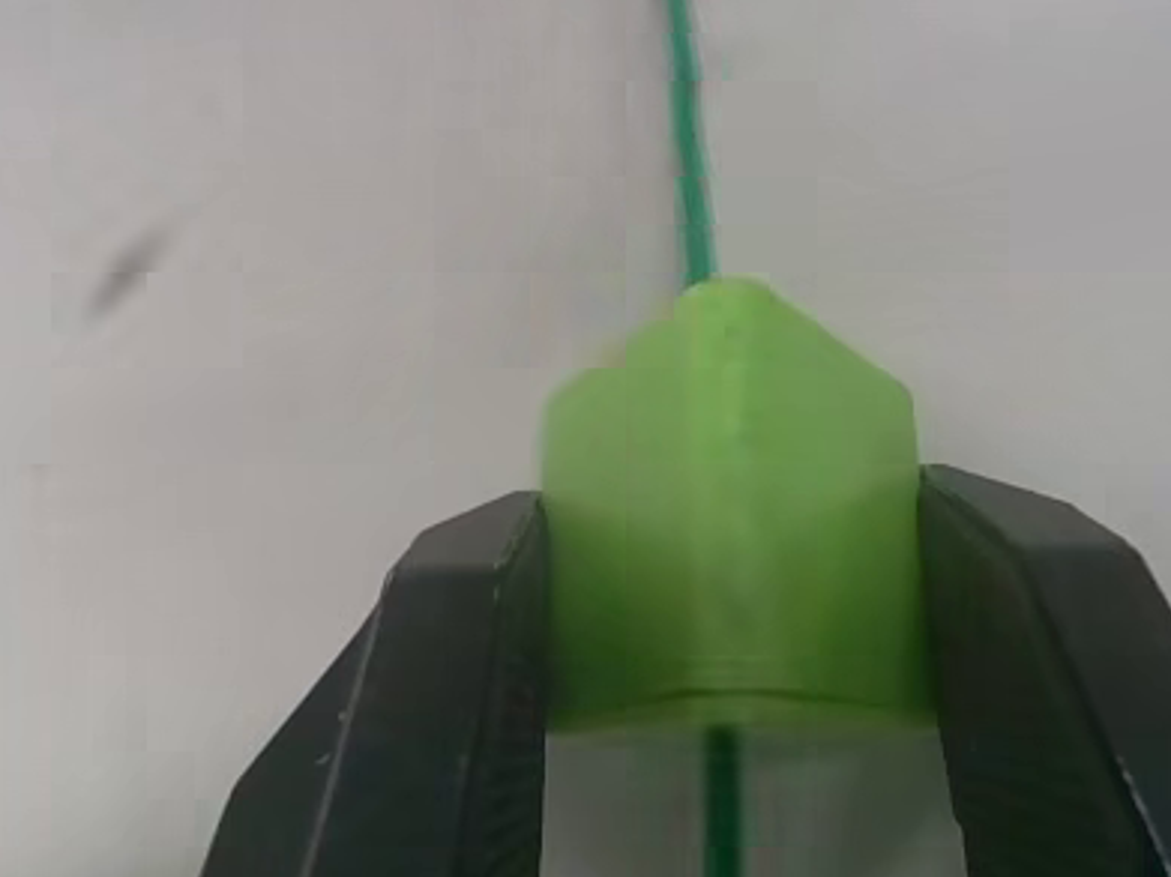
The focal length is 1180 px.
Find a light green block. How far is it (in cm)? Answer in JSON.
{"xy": [729, 519], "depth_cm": 8.1}
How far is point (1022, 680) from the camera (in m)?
0.070
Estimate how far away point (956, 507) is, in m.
0.085
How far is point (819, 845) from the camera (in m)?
0.093
